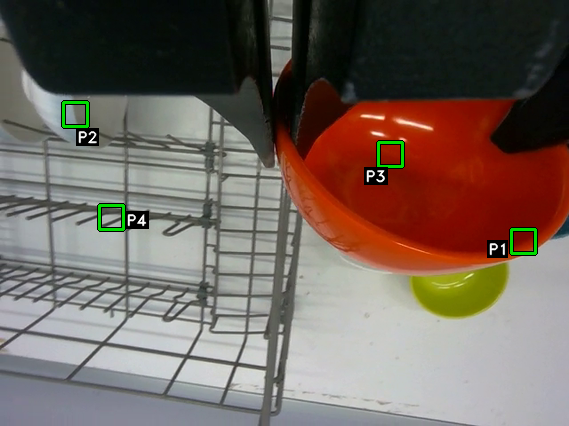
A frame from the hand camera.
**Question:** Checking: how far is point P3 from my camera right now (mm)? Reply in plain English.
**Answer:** Maybe 170 mm.

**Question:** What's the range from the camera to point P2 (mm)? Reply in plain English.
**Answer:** I'd estimate 307 mm.

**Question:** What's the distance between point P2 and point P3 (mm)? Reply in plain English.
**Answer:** That's roughly 277 mm.

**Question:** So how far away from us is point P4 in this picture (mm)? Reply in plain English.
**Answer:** I'd say 472 mm.

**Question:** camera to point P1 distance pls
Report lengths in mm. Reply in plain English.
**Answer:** About 108 mm.

